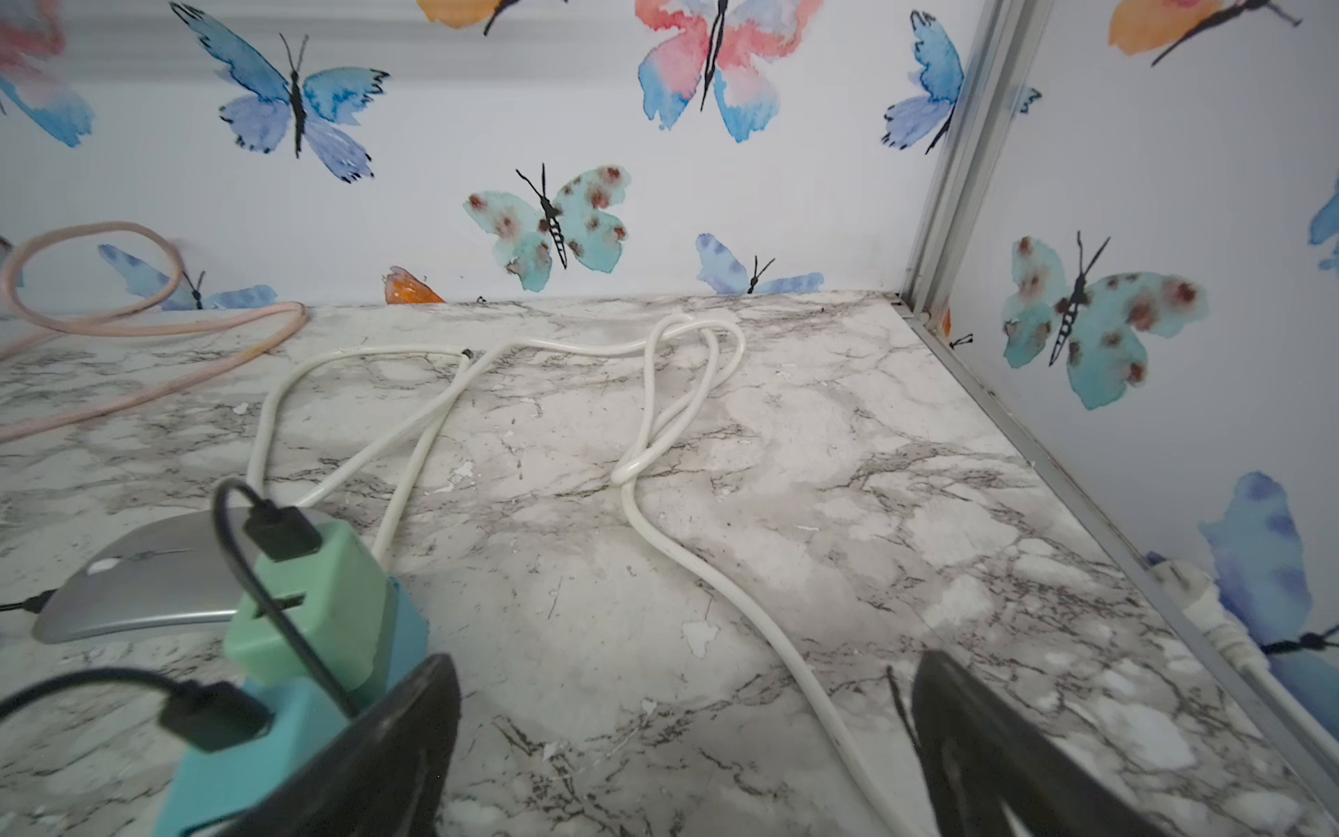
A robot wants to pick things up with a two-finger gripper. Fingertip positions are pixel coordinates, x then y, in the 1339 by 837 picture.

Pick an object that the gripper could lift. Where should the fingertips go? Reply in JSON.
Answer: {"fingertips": [[596, 455], [714, 448]]}

